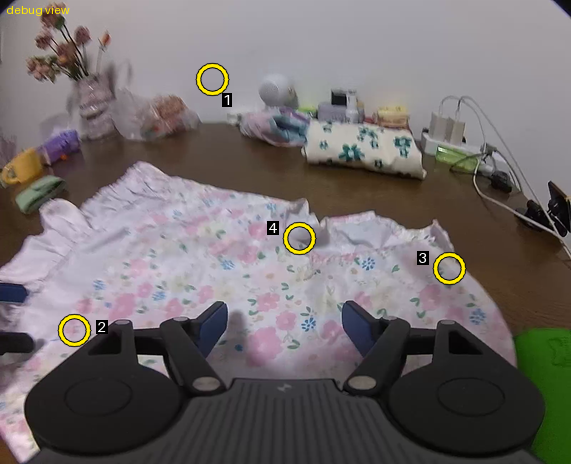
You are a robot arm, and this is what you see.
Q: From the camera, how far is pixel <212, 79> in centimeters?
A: 62.6 centimetres.
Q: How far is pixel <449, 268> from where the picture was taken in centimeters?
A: 15.0 centimetres.
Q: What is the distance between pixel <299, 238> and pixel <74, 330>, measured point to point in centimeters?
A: 20.0 centimetres.
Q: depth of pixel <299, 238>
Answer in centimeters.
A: 21.5 centimetres.
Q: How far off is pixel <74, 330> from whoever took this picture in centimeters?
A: 15.3 centimetres.
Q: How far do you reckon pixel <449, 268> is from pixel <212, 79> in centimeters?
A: 73.7 centimetres.
